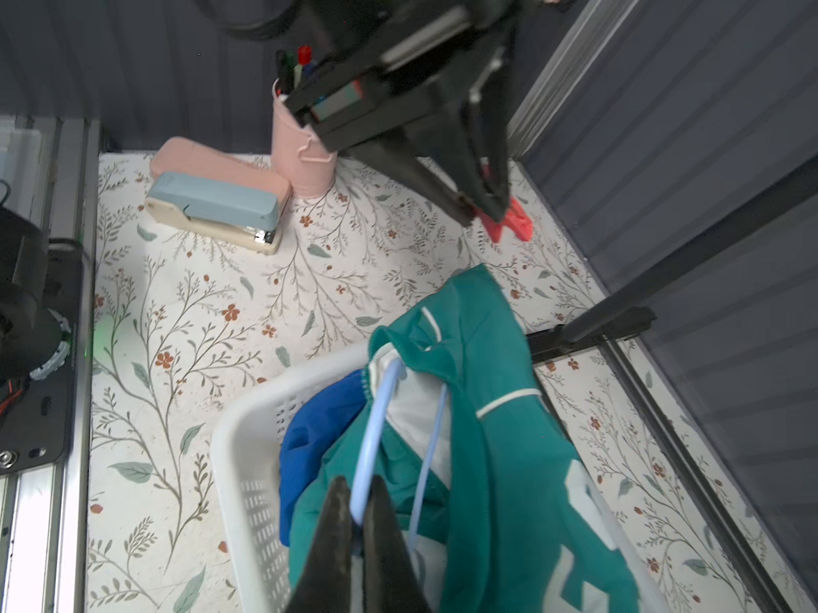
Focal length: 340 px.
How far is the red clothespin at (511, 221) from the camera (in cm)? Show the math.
True size ≈ 2.5 cm
Edge pixels: (486, 232), (527, 215)
Apparent size = √((527 - 486)² + (232 - 215)²) = 44 px
Distance = focal length · true size / apparent size = 340 · 2.5 / 44 = 19.3 cm
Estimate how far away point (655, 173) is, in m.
0.521
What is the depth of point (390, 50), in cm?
11.1
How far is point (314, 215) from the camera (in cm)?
47.9
